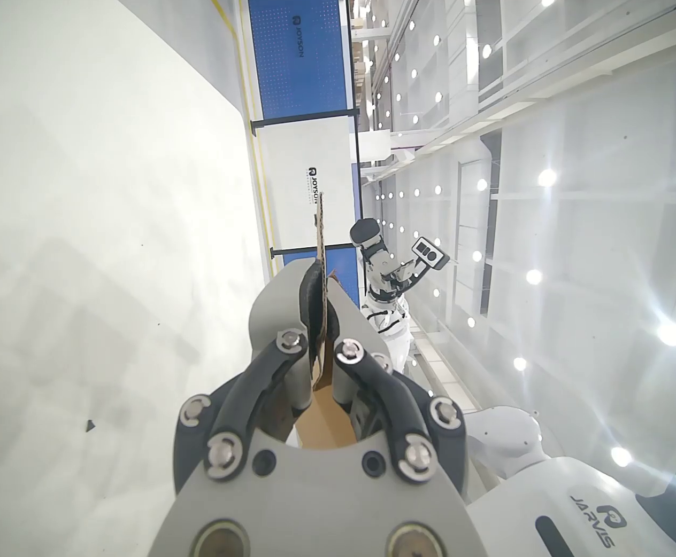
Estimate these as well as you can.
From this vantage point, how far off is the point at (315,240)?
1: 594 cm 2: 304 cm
2: 304 cm
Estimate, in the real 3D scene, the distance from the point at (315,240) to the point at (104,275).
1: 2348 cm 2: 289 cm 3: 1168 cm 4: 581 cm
2: 289 cm
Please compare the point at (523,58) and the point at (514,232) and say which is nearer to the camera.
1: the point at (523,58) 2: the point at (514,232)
1: the point at (523,58)
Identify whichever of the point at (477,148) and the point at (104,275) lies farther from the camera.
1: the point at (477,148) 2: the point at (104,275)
1: the point at (477,148)
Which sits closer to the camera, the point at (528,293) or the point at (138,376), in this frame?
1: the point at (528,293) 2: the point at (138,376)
2: the point at (138,376)
